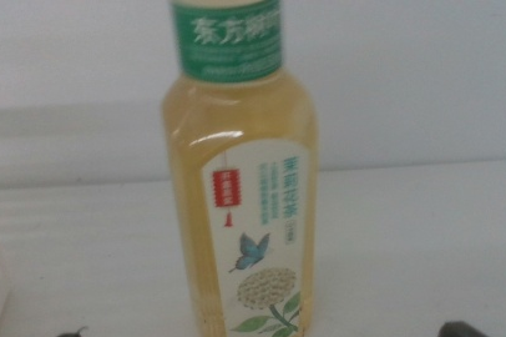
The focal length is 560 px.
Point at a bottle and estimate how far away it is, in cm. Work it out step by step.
Pixel: (243, 214)
Edge pixels: (174, 182), (317, 164)
Span in the image = sqrt((317 - 174)^2 + (182 - 164)^2) = 144 px
True span ≈ 5.9 cm
Depth = focal length * true span / span in the image = 560 * 5.9 / 144 = 22.9 cm
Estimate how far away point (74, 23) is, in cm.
36.1
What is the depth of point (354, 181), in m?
0.42
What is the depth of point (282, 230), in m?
0.24
